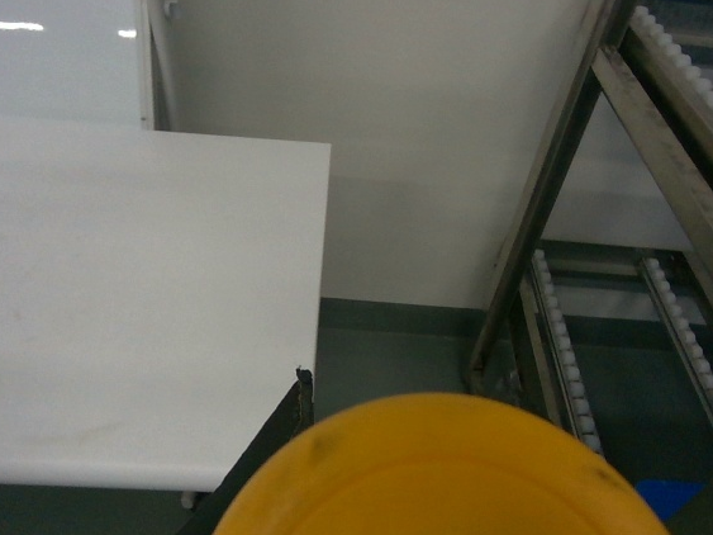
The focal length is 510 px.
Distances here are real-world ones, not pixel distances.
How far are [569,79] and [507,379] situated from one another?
0.75m

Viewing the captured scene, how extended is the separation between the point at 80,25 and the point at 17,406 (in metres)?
0.53

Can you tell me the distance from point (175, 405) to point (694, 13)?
1063 mm

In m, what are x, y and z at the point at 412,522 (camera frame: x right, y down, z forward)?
(0.007, 0.031, 0.060)

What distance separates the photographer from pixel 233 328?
17.31 inches

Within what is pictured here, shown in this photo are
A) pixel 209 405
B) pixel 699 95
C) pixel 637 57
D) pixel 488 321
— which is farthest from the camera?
pixel 488 321

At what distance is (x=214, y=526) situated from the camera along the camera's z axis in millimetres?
63

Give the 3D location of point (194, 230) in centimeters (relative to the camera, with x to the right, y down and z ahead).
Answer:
(-17.3, -4.0, 54.2)

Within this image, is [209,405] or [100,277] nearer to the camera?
[209,405]

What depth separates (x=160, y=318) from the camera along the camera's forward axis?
17.34 inches

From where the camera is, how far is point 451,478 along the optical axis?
0.07m

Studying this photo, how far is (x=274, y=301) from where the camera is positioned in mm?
471

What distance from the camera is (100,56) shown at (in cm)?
68.4

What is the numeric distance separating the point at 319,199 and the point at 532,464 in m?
0.55

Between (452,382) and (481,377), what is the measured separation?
3.74 inches

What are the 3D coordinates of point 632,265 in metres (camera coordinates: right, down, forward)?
(0.680, -0.004, 1.243)

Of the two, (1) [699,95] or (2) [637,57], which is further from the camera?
(2) [637,57]

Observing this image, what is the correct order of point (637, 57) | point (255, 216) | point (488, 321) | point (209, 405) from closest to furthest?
point (209, 405) < point (255, 216) < point (637, 57) < point (488, 321)

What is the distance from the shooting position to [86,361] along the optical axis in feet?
1.31

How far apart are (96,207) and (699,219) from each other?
2.142 ft

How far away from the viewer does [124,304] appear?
0.45m

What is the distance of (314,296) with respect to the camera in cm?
47.9

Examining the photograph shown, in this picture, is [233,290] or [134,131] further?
[134,131]
